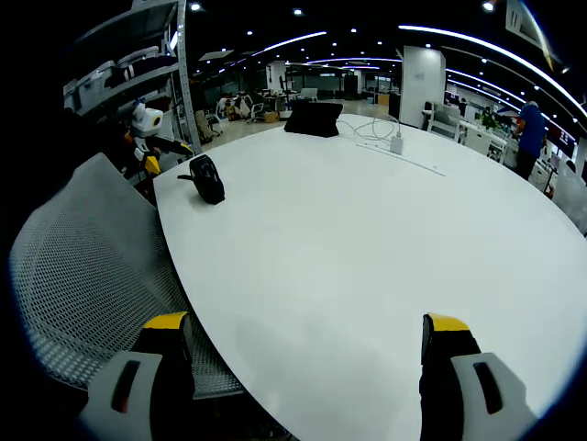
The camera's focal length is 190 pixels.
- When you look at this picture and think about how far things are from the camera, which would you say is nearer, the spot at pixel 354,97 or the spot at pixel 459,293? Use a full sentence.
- The nearer to the camera, of the spot at pixel 354,97 and the spot at pixel 459,293, is the spot at pixel 459,293.
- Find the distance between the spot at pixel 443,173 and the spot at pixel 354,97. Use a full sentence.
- The direct distance between the spot at pixel 443,173 and the spot at pixel 354,97 works out to 678.8 cm.
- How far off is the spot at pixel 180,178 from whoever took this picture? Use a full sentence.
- The range from the camera to the spot at pixel 180,178 is 48.7 cm.
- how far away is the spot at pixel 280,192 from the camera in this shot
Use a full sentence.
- Measured from the camera, the spot at pixel 280,192 is 36.8 cm away.
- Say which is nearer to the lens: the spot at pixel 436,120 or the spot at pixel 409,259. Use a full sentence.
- When the spot at pixel 436,120 and the spot at pixel 409,259 are compared by distance to the camera, the closer is the spot at pixel 409,259.
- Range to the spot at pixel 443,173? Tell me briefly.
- The depth of the spot at pixel 443,173 is 41.8 cm.
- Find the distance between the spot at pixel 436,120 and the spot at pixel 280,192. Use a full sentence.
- Measured point to point, the spot at pixel 436,120 and the spot at pixel 280,192 are 311.5 cm apart.
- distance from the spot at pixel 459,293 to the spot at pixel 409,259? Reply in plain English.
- Straight-line distance, the spot at pixel 459,293 to the spot at pixel 409,259: 8.8 cm.
